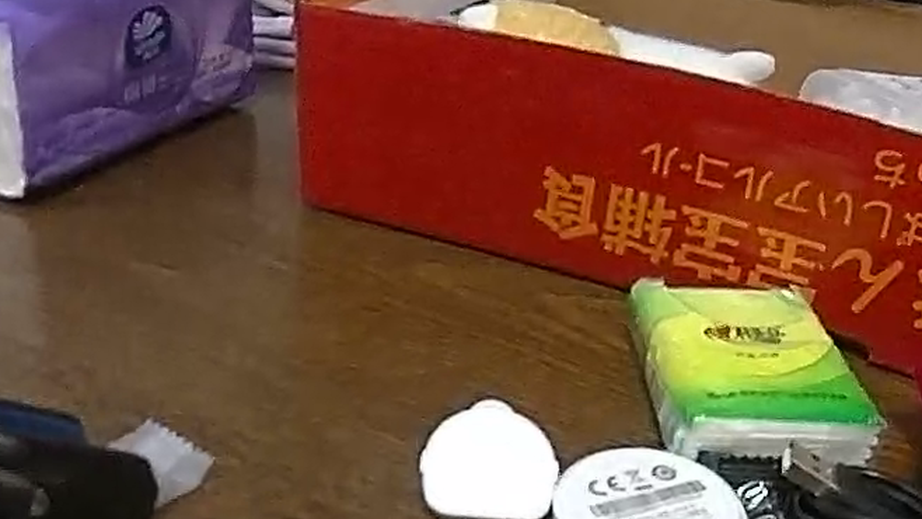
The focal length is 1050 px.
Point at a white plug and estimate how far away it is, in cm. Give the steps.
Pixel: (489, 466)
Edge pixels: (419, 458), (559, 465)
Span in pixels = sqrt((559 - 419)**2 + (465 - 458)**2) = 140 px
Physical span ~ 2.9 cm
Depth = focal length * physical span / span in pixels = 1050 * 2.9 / 140 = 21.8 cm
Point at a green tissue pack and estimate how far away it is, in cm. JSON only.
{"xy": [748, 368], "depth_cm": 23.5}
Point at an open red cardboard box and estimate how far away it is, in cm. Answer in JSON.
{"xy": [720, 192], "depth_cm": 27.4}
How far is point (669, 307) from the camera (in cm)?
25.9
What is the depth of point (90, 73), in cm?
34.3
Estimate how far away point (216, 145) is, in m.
0.392
